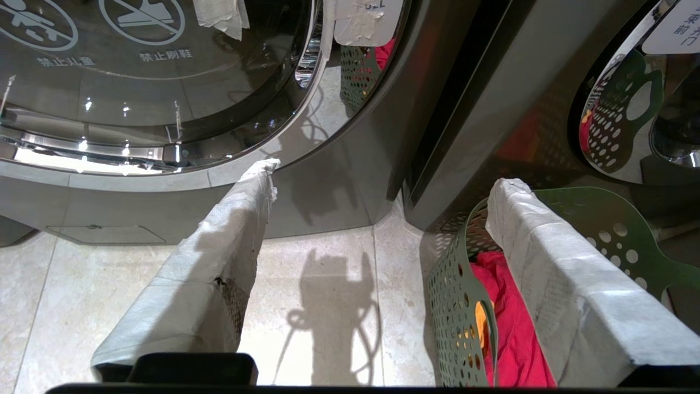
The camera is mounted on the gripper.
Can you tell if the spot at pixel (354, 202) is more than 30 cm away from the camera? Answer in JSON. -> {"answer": true}
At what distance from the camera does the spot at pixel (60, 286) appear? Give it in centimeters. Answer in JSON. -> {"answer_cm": 71.5}
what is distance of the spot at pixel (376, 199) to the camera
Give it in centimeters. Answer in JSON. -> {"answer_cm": 63.6}
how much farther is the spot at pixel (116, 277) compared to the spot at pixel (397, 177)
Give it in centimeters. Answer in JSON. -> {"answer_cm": 15.3}
